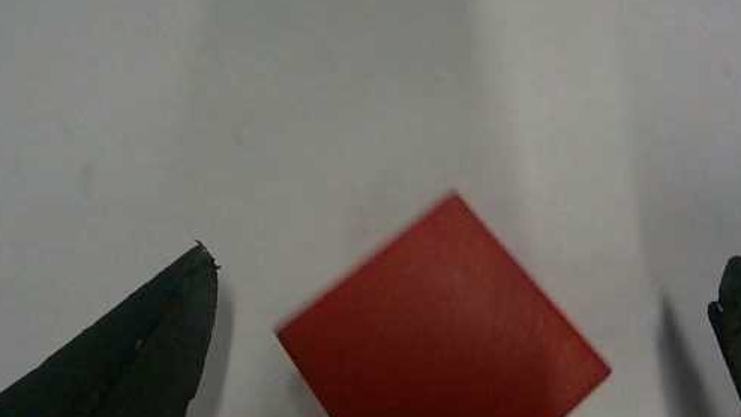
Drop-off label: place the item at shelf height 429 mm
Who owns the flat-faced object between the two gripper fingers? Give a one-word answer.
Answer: Unknown
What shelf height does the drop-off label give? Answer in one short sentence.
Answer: The label gives a shelf height of 429 mm.
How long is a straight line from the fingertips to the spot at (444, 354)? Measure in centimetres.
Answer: 1.9 cm
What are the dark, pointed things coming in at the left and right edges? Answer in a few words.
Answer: The gripper's fingers
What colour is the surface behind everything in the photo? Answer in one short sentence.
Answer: The surface is a pale grey or off-white.
